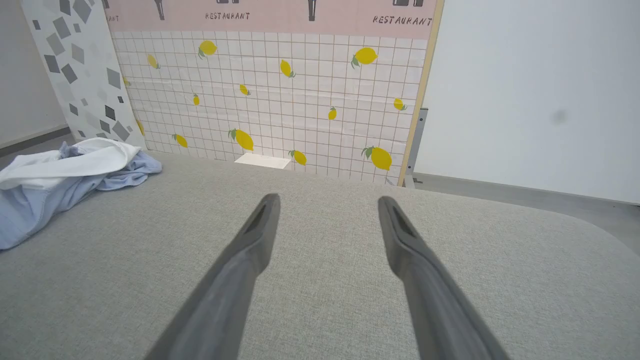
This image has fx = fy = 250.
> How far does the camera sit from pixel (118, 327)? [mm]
223mm
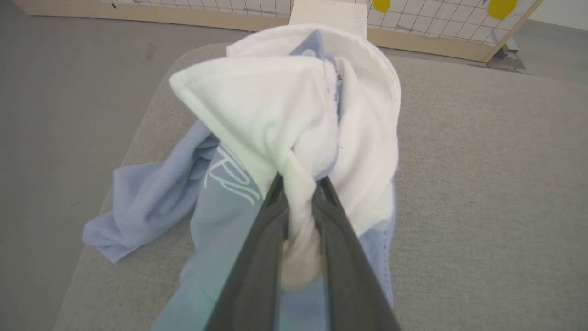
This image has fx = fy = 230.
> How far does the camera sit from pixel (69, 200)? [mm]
576mm
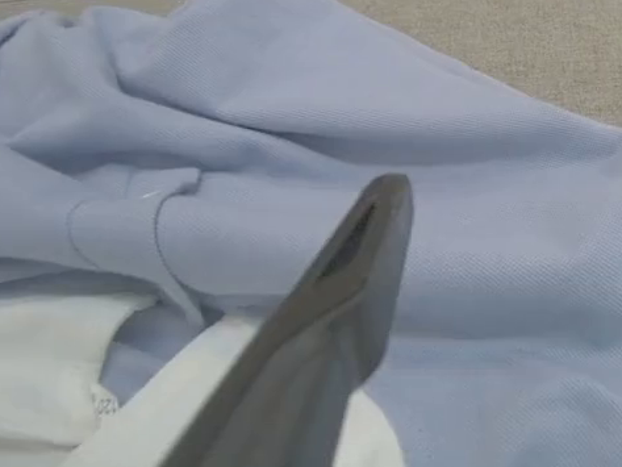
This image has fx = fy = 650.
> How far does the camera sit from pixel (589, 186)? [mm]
188mm
